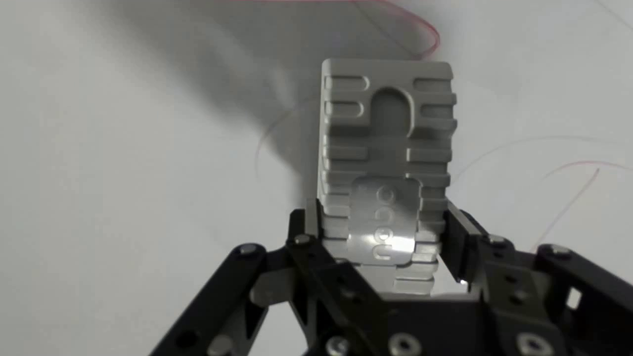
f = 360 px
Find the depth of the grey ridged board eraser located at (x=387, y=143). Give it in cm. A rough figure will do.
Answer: Approximately 14 centimetres.
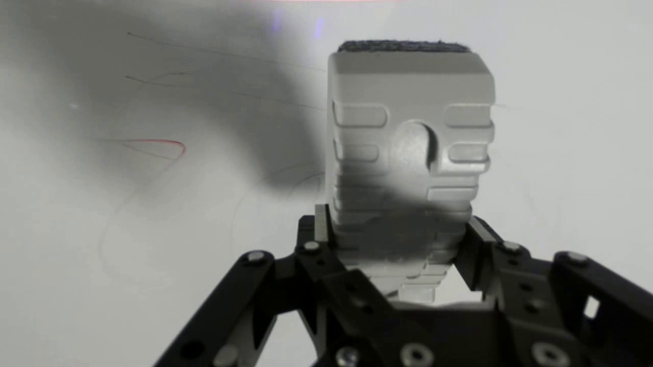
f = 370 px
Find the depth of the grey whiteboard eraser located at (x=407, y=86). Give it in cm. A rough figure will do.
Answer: Approximately 12 centimetres.
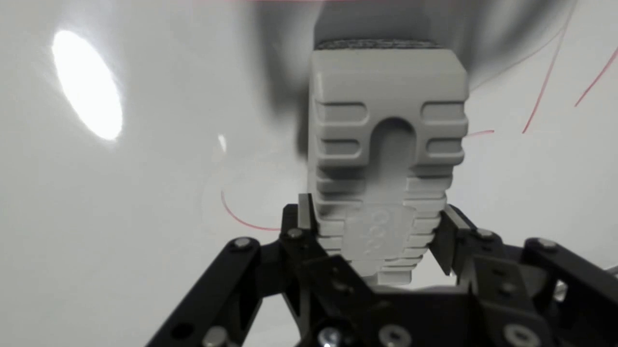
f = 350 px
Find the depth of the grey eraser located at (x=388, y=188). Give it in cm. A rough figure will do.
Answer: Approximately 15 centimetres.
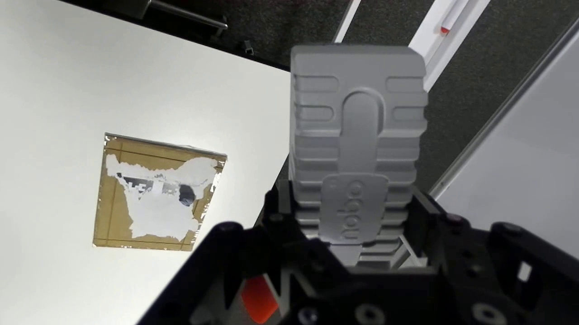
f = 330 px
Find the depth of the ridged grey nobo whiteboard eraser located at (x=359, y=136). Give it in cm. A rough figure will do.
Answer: Approximately 14 centimetres.
